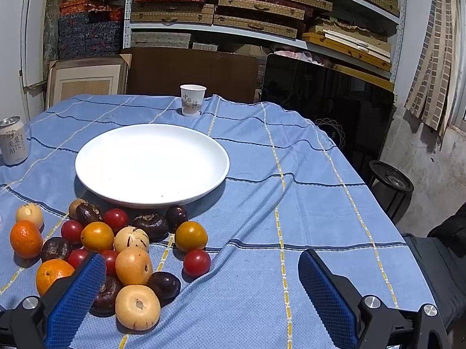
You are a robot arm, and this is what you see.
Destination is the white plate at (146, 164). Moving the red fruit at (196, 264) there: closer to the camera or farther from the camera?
Farther
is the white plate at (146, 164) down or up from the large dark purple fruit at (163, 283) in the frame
Up
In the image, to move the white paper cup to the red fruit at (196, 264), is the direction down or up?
Down
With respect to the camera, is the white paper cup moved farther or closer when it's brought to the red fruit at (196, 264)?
Closer
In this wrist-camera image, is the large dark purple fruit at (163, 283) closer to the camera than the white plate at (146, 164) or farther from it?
Closer
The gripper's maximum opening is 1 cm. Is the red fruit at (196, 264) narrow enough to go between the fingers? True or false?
False
